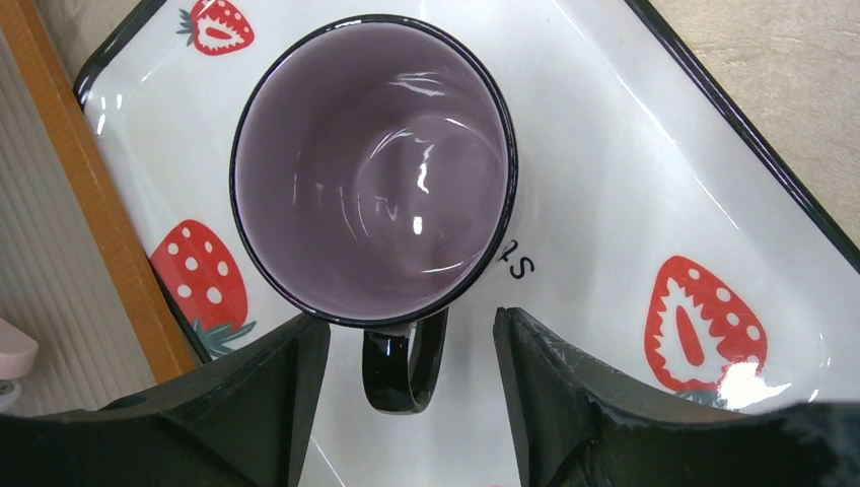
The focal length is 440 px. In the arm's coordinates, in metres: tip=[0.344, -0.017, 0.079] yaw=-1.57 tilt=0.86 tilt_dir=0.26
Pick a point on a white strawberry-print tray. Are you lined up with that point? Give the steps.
White strawberry-print tray: at (682, 263)
Going straight down, the gripper lands at: (413, 321)
Offset right in the picture ≈ 0.097 m
Offset up in the picture ≈ 0.019 m
Picture right, in the arm's axes = (cos(yaw), sin(yaw)) = (cos(-1.57), sin(-1.57)) = (0.001, -1.000)
Picture up, in the arm's axes = (-sin(yaw), cos(yaw)) = (1.000, 0.001)
Move = offset right × picture right + offset up × picture up = 0.097 × (0.001, -1.000) + 0.019 × (1.000, 0.001) = (0.019, -0.097) m
New position = tip + move = (0.344, -0.017) + (0.019, -0.097) = (0.363, -0.114) m
Length of the move = √(0.019² + (-0.097)²) = 0.099 m
Lined up (within 0.02 m)? 0.099 ≥ 0.02, so no
